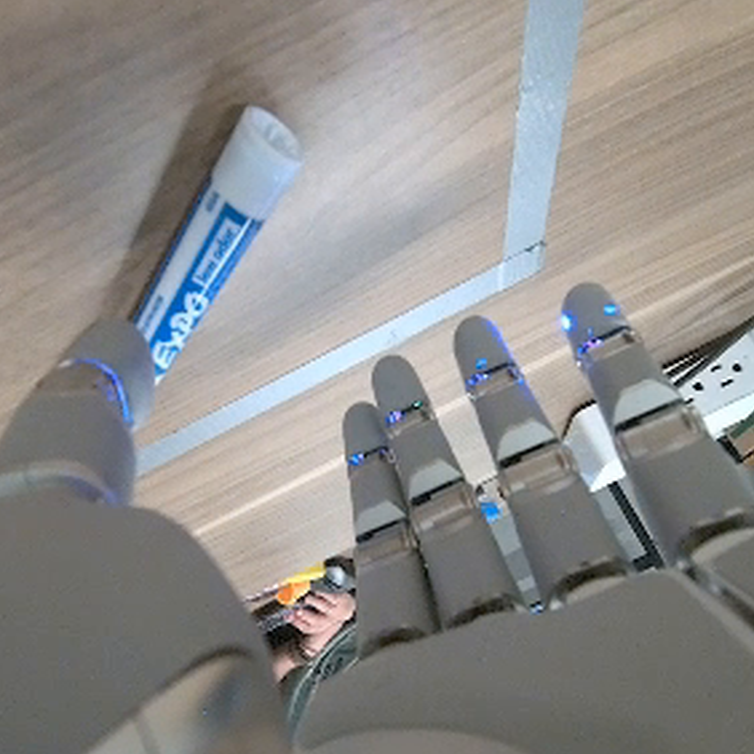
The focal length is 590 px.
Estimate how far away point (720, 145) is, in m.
0.25
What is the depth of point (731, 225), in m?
0.31
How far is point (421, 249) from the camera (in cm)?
23.0
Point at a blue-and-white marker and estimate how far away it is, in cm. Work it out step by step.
Position in the image: (258, 167)
Opposite edges: (179, 228), (237, 260)
Span in the image = √((237 − 179)² + (260 − 228)²) = 66 px
Physical span ≈ 1.8 cm
Distance = focal length × physical span ÷ span in the image = 590 × 1.8 ÷ 66 = 16.1 cm
